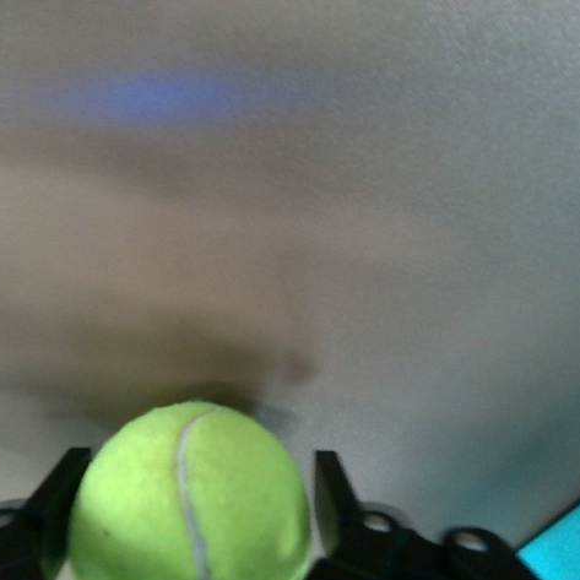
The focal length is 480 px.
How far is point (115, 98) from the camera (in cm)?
9.5
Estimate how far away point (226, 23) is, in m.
0.089
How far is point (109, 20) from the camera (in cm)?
8.7
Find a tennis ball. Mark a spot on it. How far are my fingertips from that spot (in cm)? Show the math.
Where the fingertips would meet: pixel (207, 469), depth ≈ 16.4 cm
Tennis ball: pixel (190, 502), depth ≈ 11.2 cm
Forward = object depth - fingertip depth = 11.2 - 16.4 = -5.2 cm
Right of the fingertips ≈ -0.1 cm
Down from the fingertips ≈ -1.1 cm
Straight-line distance = sqrt(forward^2 + right^2 + down^2) = sqrt((-5.2)^2 + (-0.1)^2 + (-1.1)^2) = 5.3 cm
